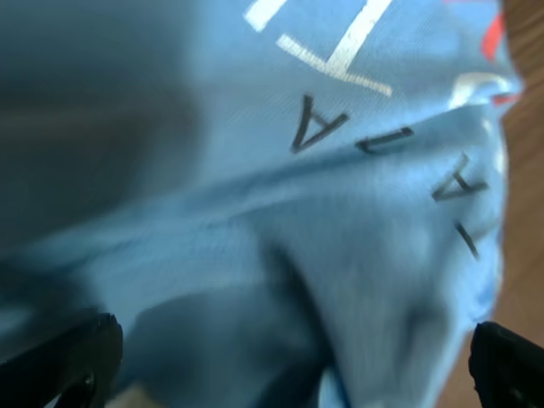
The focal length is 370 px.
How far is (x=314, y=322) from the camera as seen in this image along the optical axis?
131mm

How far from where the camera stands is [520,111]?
0.201 meters

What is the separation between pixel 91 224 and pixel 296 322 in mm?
74

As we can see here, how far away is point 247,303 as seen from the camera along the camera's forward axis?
0.412 ft

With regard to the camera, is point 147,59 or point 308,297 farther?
point 308,297

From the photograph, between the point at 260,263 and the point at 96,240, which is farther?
the point at 260,263

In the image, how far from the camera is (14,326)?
0.335ft

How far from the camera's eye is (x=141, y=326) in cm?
11.5

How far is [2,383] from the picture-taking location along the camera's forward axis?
6.3cm

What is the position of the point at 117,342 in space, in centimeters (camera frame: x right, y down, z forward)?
(-4.0, 3.6, 9.9)

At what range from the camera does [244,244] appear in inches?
4.80

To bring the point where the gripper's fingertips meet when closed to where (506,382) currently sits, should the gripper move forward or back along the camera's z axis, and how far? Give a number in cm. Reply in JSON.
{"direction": "back", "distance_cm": 1.8}

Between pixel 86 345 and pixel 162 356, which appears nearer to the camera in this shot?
pixel 86 345

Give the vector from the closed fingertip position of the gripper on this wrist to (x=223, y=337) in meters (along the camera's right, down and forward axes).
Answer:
(-0.022, 0.011, 0.030)

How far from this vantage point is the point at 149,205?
0.341 ft

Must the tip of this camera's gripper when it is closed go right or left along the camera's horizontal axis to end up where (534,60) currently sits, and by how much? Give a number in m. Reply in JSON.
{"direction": "right", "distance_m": 0.139}

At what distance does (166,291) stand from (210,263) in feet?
0.051

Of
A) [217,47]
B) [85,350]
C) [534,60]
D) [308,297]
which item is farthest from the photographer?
[534,60]

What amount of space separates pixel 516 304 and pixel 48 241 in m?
0.316

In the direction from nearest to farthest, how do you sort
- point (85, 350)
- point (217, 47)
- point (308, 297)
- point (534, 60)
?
point (85, 350) < point (217, 47) < point (308, 297) < point (534, 60)

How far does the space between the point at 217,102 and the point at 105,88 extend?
0.094 ft

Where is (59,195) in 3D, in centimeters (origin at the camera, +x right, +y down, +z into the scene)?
(-5.3, -0.2, 9.5)

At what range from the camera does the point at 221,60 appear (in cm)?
10.8

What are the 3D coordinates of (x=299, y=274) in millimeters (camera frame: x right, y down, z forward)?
(10, 24, 127)

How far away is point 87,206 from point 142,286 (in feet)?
0.095

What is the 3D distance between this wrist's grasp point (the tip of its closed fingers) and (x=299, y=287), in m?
0.033

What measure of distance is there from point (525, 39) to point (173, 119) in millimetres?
189
